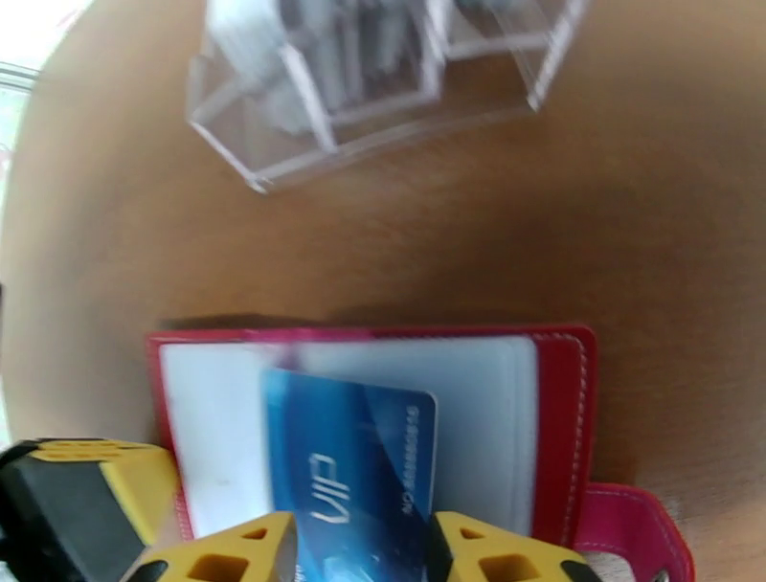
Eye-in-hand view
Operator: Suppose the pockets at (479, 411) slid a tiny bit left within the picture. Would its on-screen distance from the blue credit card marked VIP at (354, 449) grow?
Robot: no
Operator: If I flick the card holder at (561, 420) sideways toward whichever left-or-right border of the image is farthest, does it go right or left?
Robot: left
